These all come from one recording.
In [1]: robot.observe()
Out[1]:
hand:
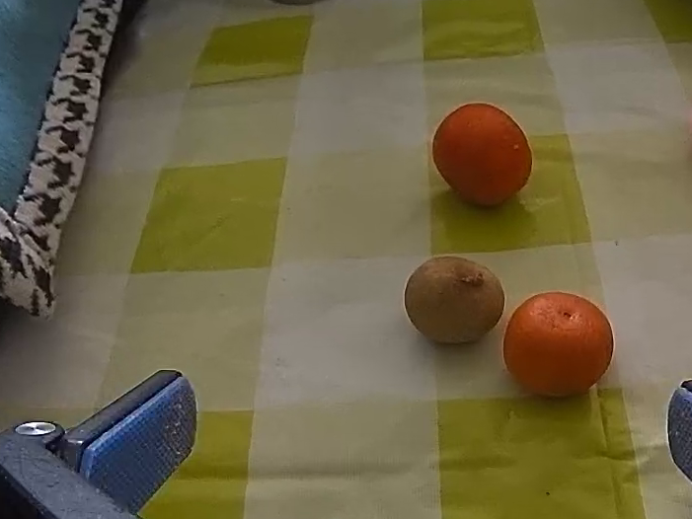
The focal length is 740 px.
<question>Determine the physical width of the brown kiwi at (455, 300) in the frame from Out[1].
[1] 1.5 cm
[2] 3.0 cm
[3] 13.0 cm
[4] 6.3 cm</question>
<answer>2</answer>
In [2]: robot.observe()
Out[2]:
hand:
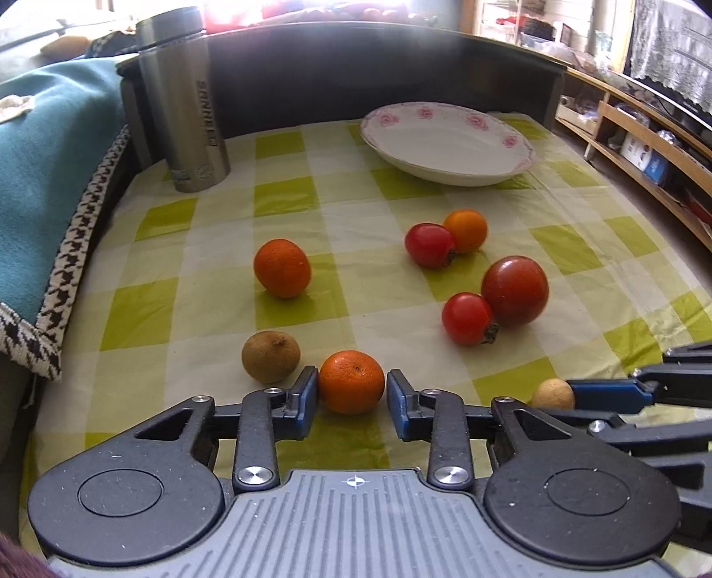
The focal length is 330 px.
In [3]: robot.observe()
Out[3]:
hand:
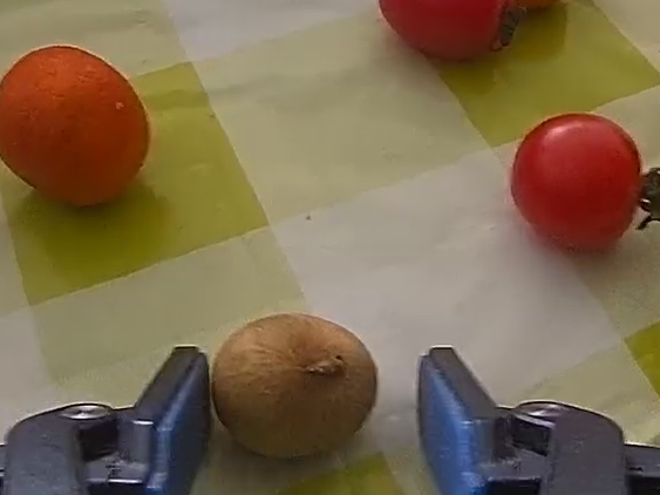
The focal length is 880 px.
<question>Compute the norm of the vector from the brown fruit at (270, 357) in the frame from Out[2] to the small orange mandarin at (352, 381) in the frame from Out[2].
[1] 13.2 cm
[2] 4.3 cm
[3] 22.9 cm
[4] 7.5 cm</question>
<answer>2</answer>
